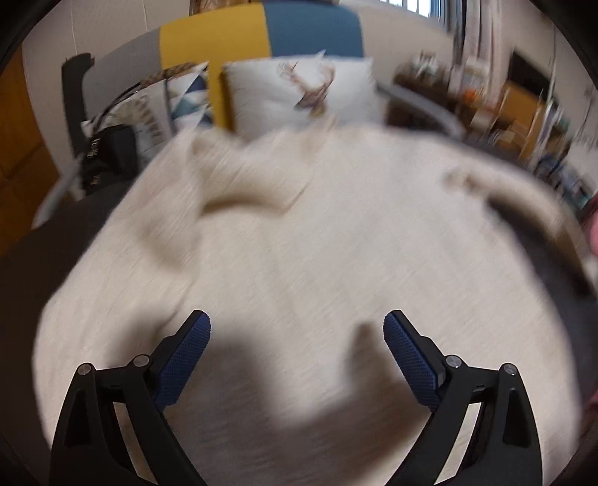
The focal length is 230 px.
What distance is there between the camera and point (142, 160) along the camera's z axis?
0.556 metres

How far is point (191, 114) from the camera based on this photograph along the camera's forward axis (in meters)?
0.530

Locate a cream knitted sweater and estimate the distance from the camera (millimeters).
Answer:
[318,224], 181 millimeters

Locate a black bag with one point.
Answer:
[108,150]

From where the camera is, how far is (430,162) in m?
0.242

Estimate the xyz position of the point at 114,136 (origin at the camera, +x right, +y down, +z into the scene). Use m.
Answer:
(-0.481, -0.300, 0.412)

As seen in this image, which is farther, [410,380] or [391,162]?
[391,162]

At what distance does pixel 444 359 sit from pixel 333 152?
9.17 inches

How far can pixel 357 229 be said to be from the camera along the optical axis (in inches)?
7.02

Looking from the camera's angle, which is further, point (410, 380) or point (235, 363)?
point (235, 363)

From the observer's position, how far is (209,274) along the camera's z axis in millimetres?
156

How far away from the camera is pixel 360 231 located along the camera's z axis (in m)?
0.177

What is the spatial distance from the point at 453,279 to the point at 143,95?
0.806 meters

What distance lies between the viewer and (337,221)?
18.3 centimetres

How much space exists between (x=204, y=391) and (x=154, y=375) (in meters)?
0.057

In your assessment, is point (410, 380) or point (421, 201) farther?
point (421, 201)

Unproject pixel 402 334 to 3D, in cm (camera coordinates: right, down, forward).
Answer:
(4.9, 3.9, 9.0)

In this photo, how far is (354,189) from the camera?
20.7cm
